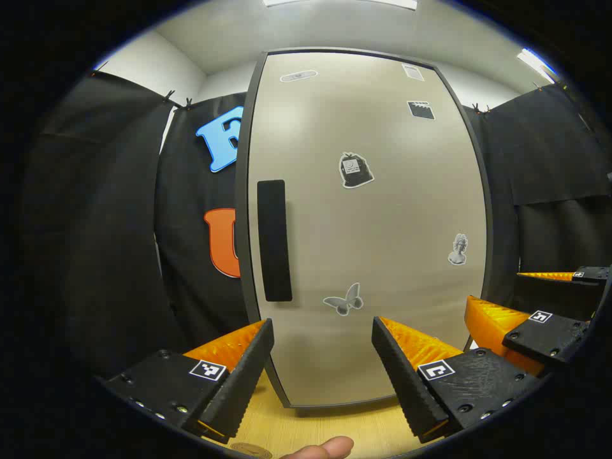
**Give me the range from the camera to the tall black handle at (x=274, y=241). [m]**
roughly 0.215 meters

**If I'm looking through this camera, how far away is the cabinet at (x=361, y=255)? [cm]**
roughly 23.6 centimeters

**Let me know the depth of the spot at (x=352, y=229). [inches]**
roughly 9.3 inches

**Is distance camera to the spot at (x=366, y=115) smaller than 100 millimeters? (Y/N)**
N

